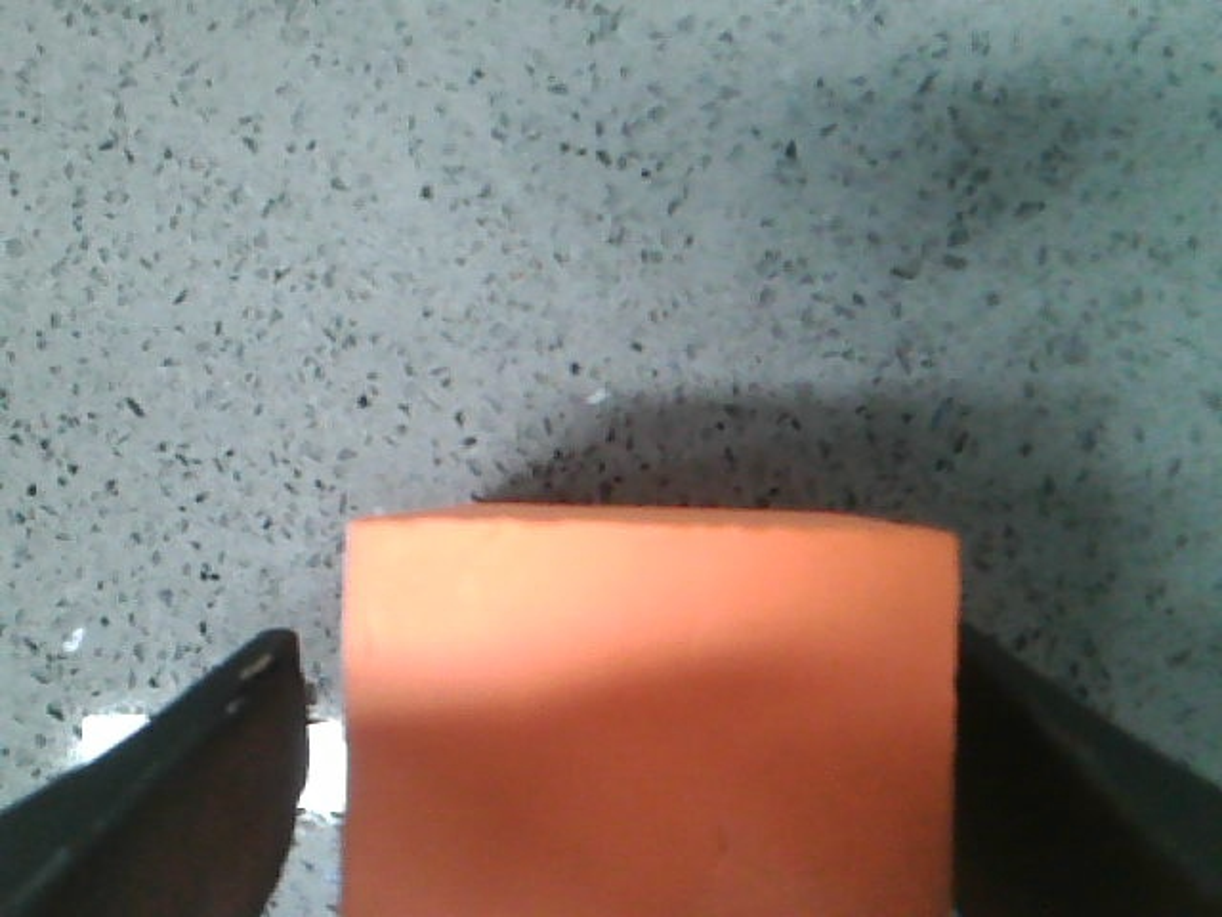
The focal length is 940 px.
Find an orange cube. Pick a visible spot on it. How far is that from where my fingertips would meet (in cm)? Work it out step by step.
Where the fingertips would meet: at (628, 694), depth: about 11.7 cm
Orange cube: at (650, 705), depth: about 9.0 cm
Forward = object depth - fingertip depth = 9.0 - 11.7 = -2.7 cm
Right of the fingertips: about 0.1 cm
Down from the fingertips: about -0.6 cm
Distance = sqrt(forward^2 + right^2 + down^2) = sqrt((-2.7)^2 + 0.1^2 + (-0.6)^2) = 2.8 cm
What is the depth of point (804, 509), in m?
0.151
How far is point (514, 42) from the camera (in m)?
0.159
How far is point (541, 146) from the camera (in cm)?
15.7
